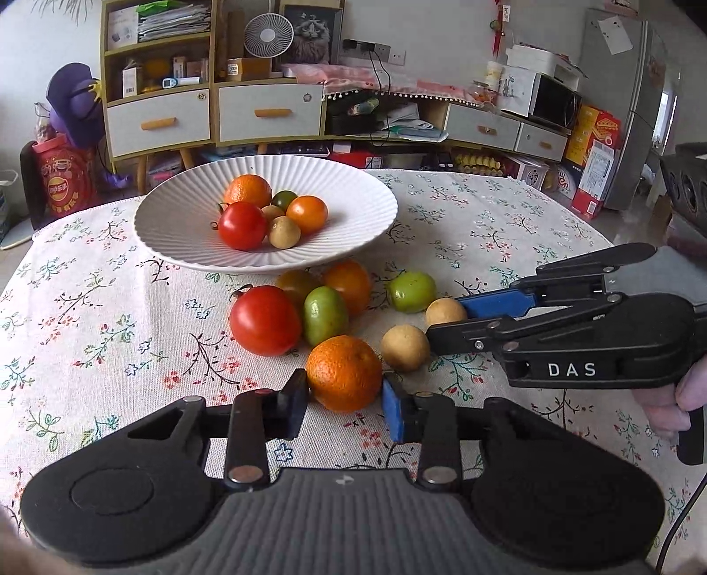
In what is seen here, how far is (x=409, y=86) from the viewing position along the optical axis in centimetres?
103.0

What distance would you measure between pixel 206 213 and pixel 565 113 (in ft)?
6.154

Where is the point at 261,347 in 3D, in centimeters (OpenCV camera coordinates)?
(-4.2, 2.3, 16.2)

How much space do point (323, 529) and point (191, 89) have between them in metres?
1.117

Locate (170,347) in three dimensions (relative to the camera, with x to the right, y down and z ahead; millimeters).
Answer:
(-100, 26, 172)

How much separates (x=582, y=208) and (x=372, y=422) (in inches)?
76.41

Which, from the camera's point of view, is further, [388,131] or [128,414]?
[388,131]

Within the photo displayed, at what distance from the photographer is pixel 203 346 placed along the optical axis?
17.6 cm

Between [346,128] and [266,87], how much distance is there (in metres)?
0.324

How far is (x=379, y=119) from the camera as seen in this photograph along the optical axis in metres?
1.097

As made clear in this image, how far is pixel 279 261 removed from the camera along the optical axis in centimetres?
18.9

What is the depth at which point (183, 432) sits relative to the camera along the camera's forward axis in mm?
74

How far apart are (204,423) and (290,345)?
7.9 cm

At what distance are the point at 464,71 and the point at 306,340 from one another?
167.5 cm

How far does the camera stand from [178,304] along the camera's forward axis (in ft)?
0.651

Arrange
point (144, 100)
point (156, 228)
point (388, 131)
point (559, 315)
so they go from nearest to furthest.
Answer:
point (559, 315), point (156, 228), point (144, 100), point (388, 131)

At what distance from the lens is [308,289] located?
19.1 cm

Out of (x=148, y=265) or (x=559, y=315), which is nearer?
(x=559, y=315)

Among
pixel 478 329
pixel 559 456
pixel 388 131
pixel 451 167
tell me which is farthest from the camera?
pixel 451 167

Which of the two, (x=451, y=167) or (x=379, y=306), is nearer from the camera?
(x=379, y=306)

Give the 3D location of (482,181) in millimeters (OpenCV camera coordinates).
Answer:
(214, -186, 450)

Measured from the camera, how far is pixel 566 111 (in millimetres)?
1234

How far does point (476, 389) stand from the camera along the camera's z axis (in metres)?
0.168
